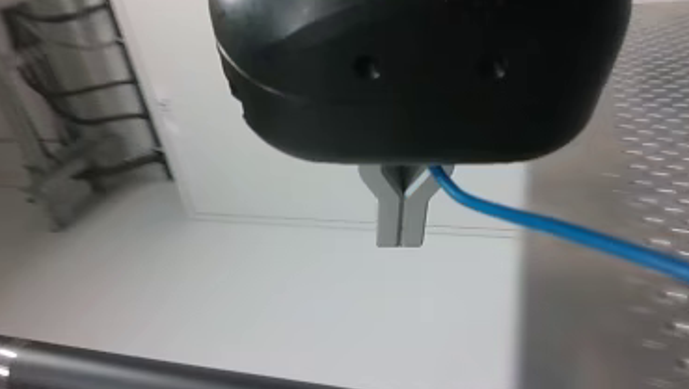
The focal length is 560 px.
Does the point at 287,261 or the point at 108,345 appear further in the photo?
the point at 287,261

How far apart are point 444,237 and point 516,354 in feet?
4.175

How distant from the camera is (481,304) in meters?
1.235

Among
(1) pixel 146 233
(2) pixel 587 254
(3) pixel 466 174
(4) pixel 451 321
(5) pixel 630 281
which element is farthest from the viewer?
(1) pixel 146 233

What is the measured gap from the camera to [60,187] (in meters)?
1.780

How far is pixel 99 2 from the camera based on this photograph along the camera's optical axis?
5.509 feet

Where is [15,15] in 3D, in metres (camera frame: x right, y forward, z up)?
(-0.922, 1.624, 0.501)

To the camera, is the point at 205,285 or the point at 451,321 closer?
the point at 451,321

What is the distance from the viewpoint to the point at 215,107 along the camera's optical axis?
1.490m

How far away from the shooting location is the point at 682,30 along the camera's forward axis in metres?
0.557

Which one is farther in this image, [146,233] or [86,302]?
[146,233]

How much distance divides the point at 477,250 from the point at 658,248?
3.829ft

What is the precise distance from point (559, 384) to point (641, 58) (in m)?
0.396

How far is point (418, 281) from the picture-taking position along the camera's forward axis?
1332 mm

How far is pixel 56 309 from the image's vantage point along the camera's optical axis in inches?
56.12

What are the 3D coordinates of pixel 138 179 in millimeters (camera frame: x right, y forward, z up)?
(-722, 2012, 52)

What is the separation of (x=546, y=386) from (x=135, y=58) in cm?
148.7

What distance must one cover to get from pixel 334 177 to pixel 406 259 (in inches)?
11.39

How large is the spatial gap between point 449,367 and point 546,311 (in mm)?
894

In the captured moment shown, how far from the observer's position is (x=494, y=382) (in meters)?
1.036

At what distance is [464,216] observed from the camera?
4.750ft

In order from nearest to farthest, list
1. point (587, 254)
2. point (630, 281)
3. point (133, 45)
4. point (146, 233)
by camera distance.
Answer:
1. point (630, 281)
2. point (587, 254)
3. point (133, 45)
4. point (146, 233)

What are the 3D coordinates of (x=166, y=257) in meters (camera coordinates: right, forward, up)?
(-0.488, 1.566, -0.174)
